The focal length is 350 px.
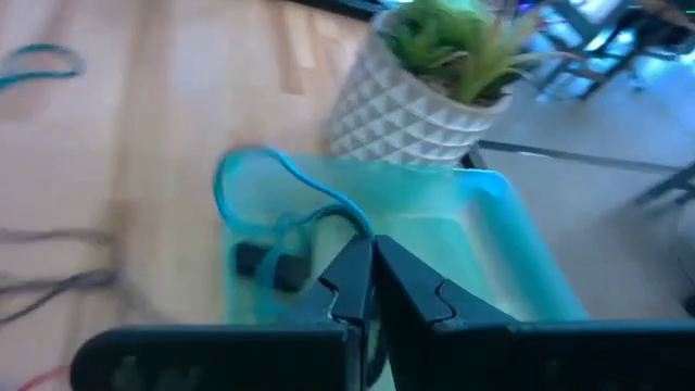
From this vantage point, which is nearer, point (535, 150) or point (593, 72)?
point (535, 150)

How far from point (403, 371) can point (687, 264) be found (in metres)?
3.01

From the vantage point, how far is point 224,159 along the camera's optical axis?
30.3 cm

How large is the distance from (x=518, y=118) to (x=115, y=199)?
2.73 metres

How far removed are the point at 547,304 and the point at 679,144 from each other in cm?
444.7

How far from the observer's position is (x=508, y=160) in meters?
2.15

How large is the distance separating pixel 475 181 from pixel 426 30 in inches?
5.59

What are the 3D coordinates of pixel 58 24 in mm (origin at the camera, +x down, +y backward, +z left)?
(-154, -319, 262)

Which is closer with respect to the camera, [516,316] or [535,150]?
[516,316]

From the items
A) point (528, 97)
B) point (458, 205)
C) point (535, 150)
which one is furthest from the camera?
point (528, 97)

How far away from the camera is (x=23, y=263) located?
0.20 meters

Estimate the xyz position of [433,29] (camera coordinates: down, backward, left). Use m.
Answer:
(-0.119, -0.257, -0.064)

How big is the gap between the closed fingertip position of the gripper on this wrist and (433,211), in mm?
256

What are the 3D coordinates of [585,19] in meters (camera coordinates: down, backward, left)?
(-1.391, -2.785, -1.914)

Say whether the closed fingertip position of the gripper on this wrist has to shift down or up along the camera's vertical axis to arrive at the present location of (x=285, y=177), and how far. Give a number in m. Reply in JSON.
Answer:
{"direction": "up", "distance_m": 0.030}

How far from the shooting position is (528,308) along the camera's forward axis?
31.1 centimetres

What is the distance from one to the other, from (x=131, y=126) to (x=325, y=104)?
0.632 feet

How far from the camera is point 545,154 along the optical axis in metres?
2.36

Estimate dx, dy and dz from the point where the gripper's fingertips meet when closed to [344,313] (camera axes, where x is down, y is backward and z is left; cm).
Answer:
(0.2, 4.8, 1.1)

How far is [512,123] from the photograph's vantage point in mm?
2454

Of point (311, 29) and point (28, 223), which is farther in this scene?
point (311, 29)

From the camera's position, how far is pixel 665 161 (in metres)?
3.06

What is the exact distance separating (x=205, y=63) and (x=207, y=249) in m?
0.21

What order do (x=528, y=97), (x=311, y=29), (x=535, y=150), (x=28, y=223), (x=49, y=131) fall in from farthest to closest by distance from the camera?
(x=528, y=97) → (x=535, y=150) → (x=311, y=29) → (x=49, y=131) → (x=28, y=223)

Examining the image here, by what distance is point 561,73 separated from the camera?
2934 mm

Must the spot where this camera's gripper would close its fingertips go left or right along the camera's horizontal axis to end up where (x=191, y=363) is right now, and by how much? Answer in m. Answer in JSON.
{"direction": "left", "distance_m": 0.026}

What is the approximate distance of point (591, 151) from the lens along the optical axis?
2.64 m
